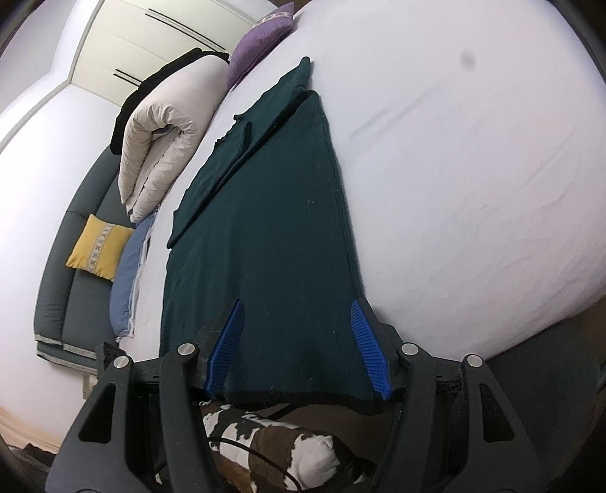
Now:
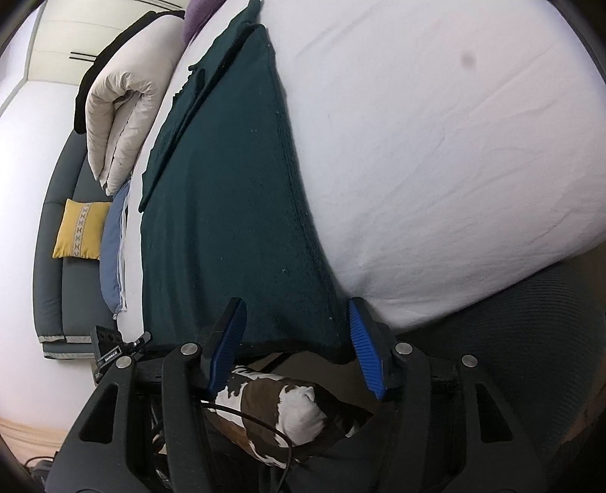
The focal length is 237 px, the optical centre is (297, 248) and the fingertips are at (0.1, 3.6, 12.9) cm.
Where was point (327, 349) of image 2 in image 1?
[359, 402]
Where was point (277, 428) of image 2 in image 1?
[288, 471]
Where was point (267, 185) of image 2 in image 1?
[324, 259]
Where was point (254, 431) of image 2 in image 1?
[260, 473]
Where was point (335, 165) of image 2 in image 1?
[388, 249]
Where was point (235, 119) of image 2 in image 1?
[288, 183]
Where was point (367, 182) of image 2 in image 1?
[415, 267]
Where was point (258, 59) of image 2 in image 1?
[312, 129]
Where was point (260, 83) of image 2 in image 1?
[316, 156]
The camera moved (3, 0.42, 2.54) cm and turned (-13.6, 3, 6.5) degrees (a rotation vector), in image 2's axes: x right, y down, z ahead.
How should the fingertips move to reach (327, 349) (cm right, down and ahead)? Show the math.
In image 1: (359, 402)
Lens distortion: too large to triangulate
Depth ≈ 12.5 cm
Right of the camera ≈ 1.7 cm
Down from the camera ≈ 5.8 cm
From the fingertips = (right, down, depth) − fingertips = (1.7, 5.8, 12.5) − (0.1, 3.6, 12.9) = (1.6, 2.2, -0.4) cm
Would the fingertips close on that exact spot? no
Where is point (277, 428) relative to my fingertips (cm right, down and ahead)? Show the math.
In image 1: (288, 471)
Lens distortion: too large to triangulate
Depth ≈ 22.3 cm
Right of the camera ≈ -2.4 cm
Down from the camera ≈ 21.6 cm
From the fingertips = (right, down, depth) − fingertips = (-2.4, 21.6, 22.3) − (0.1, 3.6, 12.9) = (-2.5, 18.0, 9.4) cm
Would the fingertips close on that exact spot? no
